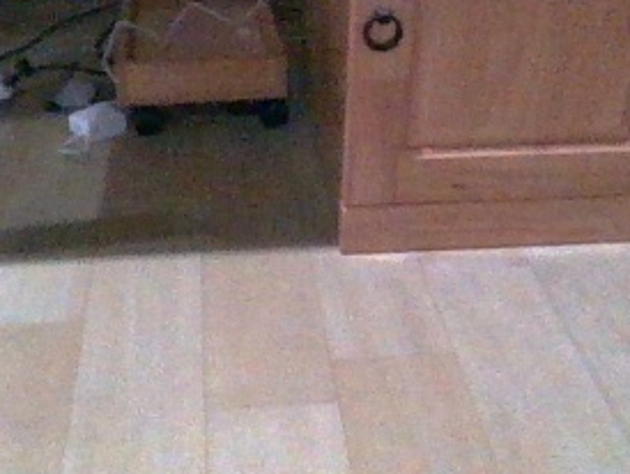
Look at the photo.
[request] What distance is there between the spot at pixel [10, 454] and the spot at pixel [603, 47]?
A: 13.7 in B: 28.9 in
[reply] B
[request] What distance is there between the spot at pixel [569, 153] and the spot at pixel [566, 401]?
A: 12.2 in B: 6.6 in
[reply] A
[request] What distance is there between the spot at pixel [362, 210] and the spot at pixel [10, 127]?
A: 13.3 in B: 23.8 in
[reply] B
[request] Distance of the spot at pixel [569, 153] from camera < 90 in?
A: Yes B: No
[reply] A
